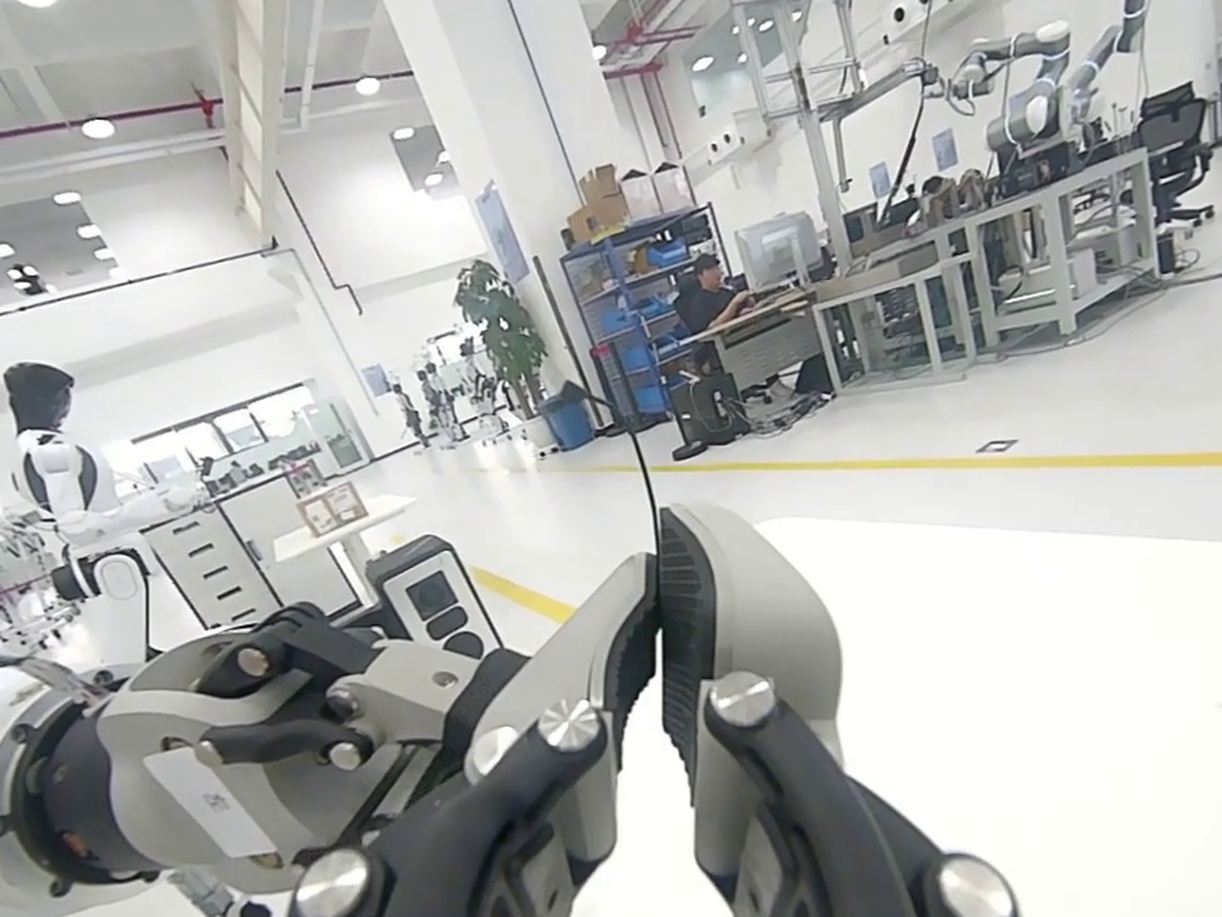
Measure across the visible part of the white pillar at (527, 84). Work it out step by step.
Physical span ≈ 117.5 cm
Edge pixels: (434, 121), (593, 59)
Apparent span = √((593 − 434)² + (121 − 59)²) = 171 px
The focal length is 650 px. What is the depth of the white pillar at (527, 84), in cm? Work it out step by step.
Depth = focal length × physical span ÷ apparent span = 650 × 117.5 ÷ 171 = 446.6 cm
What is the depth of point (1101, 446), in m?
2.241
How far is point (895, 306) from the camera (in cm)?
414.3
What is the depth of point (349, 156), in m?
6.147
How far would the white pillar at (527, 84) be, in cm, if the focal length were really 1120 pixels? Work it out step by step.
Depth = focal length × physical span ÷ apparent span = 1120 × 117.5 ÷ 171 = 769.6 cm
